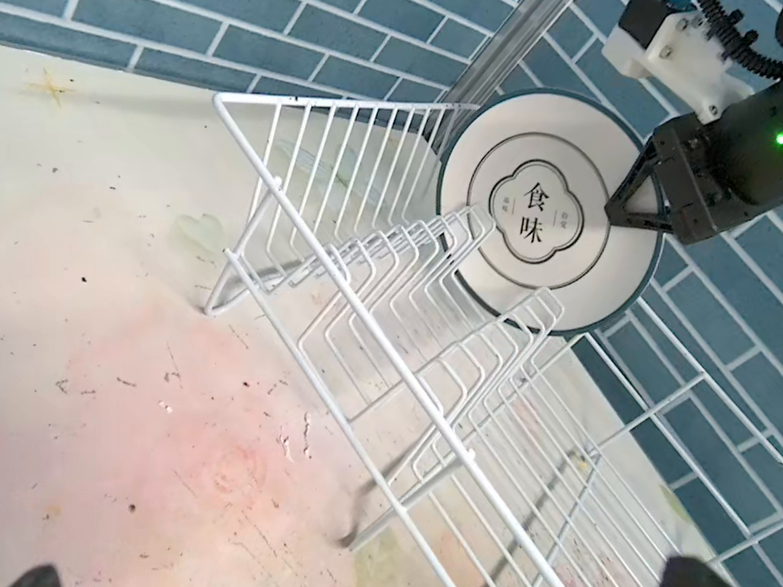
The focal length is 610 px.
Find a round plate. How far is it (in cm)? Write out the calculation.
Pixel: (537, 163)
Edge pixels: (521, 94), (573, 331)
Span in pixels = √((573 − 521)² + (331 − 94)²) = 243 px
Real span ≈ 17.3 cm
Distance from the camera = focal length × real span / span in pixels = 610 × 17.3 / 243 = 43.4 cm
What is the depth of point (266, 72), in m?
0.595
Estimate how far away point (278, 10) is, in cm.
54.6
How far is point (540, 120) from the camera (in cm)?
45.2
